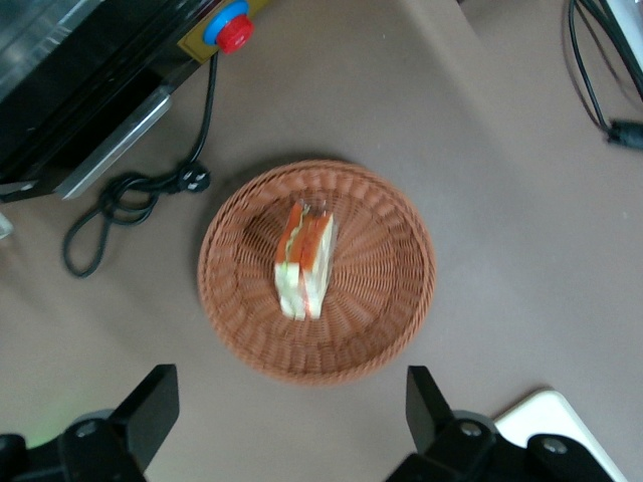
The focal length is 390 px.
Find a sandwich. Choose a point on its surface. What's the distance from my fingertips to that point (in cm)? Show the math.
Where the fingertips would meet: pixel (295, 371), depth: about 16.3 cm
Sandwich: pixel (304, 261), depth: about 39.8 cm
Ahead = object depth - fingertip depth = 39.8 - 16.3 = 23.5 cm
Right of the fingertips: about -0.8 cm
Down from the fingertips: about -3.7 cm
Straight-line distance = sqrt(ahead^2 + right^2 + down^2) = sqrt(23.5^2 + (-0.8)^2 + (-3.7)^2) = 23.8 cm
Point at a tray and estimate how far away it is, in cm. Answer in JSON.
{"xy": [547, 416], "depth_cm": 61.4}
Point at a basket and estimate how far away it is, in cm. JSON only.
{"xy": [372, 331], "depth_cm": 53.7}
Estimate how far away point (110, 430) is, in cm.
10.5
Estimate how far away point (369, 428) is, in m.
0.603
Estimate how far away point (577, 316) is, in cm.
57.7
